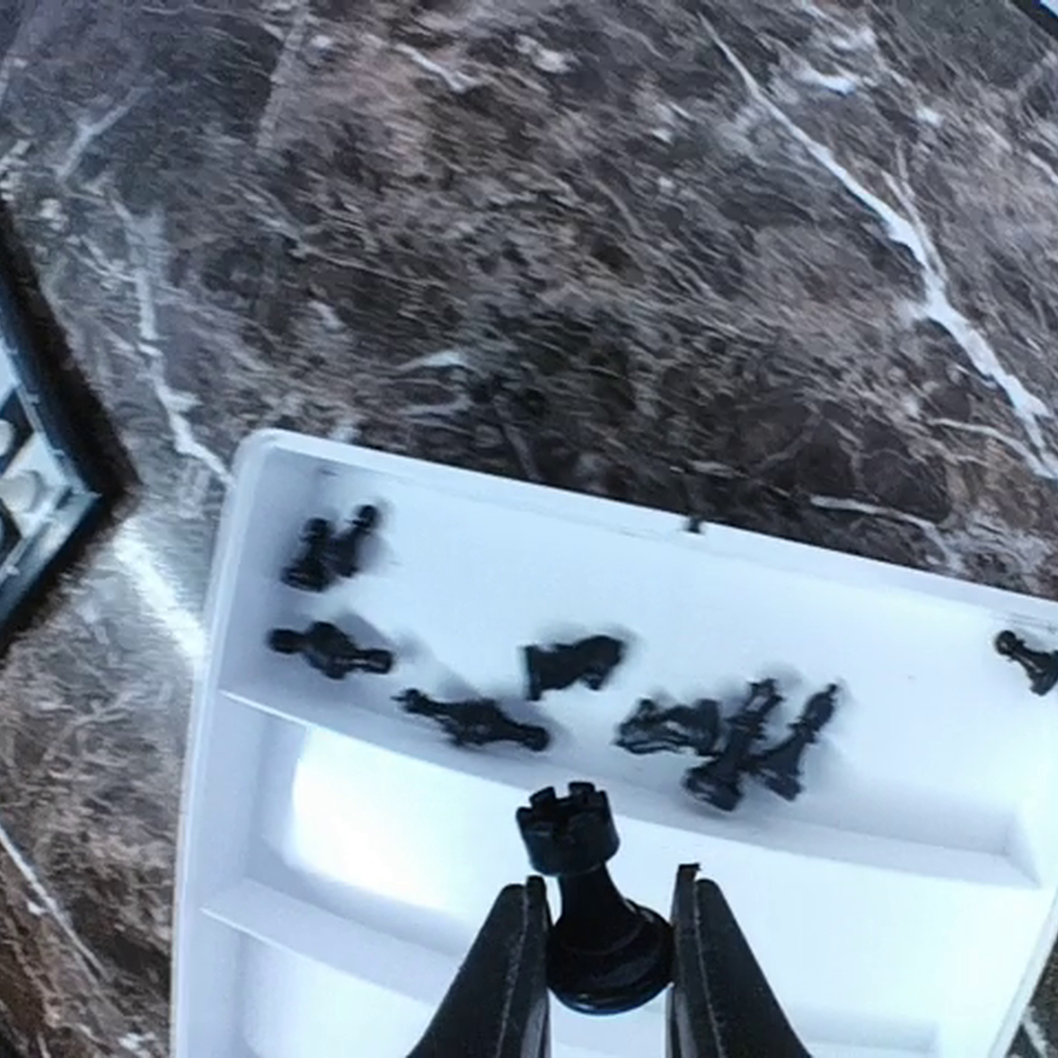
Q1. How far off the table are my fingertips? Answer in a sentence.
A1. I'd estimate 13.9 centimetres.

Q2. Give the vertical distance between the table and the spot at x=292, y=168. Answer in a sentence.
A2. It's 0.0 centimetres up.

